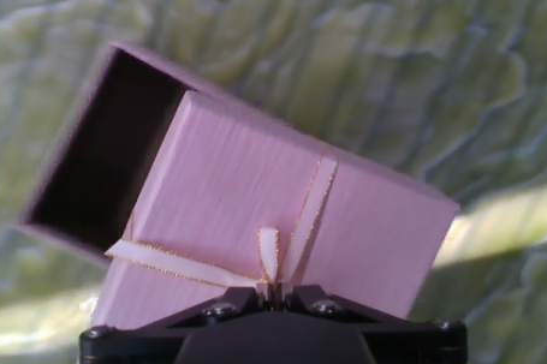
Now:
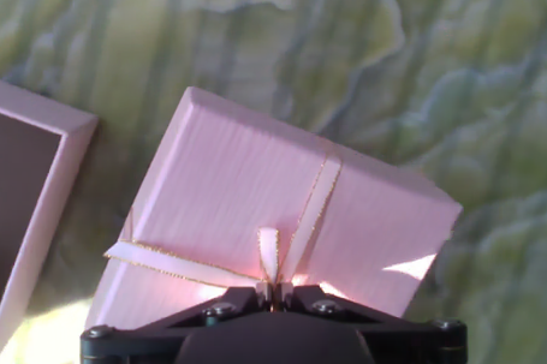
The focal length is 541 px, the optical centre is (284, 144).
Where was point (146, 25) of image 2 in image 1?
[336, 62]
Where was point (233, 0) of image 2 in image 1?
[403, 49]
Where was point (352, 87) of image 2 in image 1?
[481, 122]
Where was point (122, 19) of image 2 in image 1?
[320, 56]
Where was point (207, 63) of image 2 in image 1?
[376, 93]
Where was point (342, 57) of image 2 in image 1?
[476, 99]
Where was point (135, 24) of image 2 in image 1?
[328, 60]
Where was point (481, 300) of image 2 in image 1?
out of view
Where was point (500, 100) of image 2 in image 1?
out of view
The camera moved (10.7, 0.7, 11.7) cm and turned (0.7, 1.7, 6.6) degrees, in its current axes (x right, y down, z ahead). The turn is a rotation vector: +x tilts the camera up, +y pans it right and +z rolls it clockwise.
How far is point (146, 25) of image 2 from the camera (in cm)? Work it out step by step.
In image 1: (336, 62)
Lens distortion: small
Without the rotation = (336, 62) rotated by (-0.7, -1.7, -6.6) degrees = (310, 64)
Disparity in x = 310 − 146 = 164 px
Pixels from centre = 310 − 284 = 26 px
Depth = (focal length × move right − pixels from centre × move ahead) ÷ disparity = (541 × 10.7 − 26 × 11.7) ÷ 164 = (5788.7 − 304.2) ÷ 164 = 5484.5 ÷ 164 = 33.4 cm
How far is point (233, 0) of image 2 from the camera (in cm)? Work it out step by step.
In image 1: (403, 49)
Lens distortion: small
Without the rotation = (403, 49) rotated by (-0.7, -1.7, -6.6) degrees = (375, 44)
Disparity in x = 375 − 233 = 142 px
Pixels from centre = 375 − 284 = 91 px
Depth = (focal length × move right − pixels from centre × move ahead) ÷ disparity = (541 × 10.7 − 91 × 11.7) ÷ 142 = (5788.7 − 1064.7) ÷ 142 = 4724 ÷ 142 = 33.3 cm
